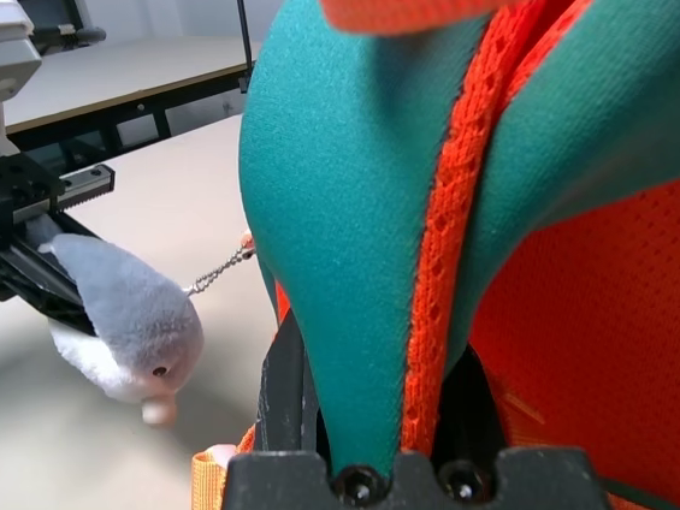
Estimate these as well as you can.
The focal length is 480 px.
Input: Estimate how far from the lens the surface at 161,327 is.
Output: 0.215 m
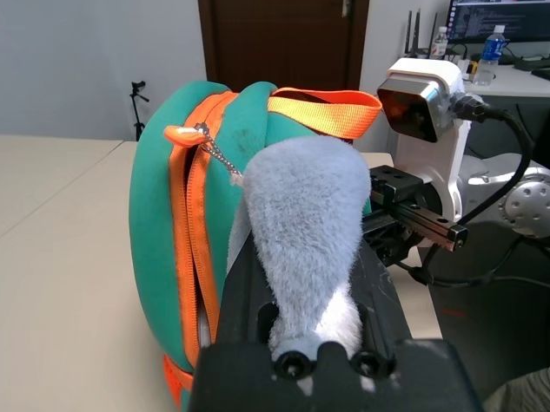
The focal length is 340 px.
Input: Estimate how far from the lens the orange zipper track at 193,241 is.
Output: 0.183 m
